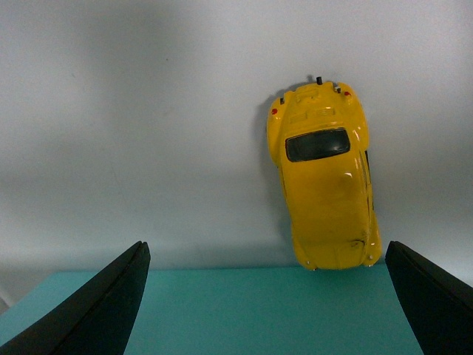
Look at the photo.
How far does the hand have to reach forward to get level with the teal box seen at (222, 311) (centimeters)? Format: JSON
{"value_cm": 3}
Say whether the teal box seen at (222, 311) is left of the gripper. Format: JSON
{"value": true}
